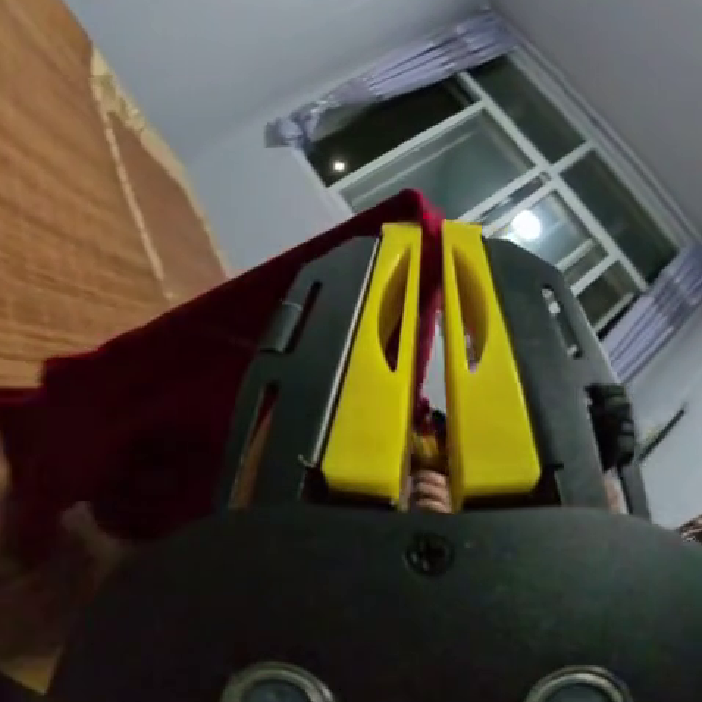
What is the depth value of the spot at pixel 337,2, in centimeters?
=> 205.3 centimeters
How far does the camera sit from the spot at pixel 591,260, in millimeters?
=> 2757 millimeters
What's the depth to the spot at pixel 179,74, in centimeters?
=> 204.7 centimeters
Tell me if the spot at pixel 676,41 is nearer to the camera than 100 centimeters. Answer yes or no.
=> No
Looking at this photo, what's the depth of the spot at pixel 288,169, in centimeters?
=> 279.9 centimeters
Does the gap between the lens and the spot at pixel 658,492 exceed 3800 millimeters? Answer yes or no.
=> No
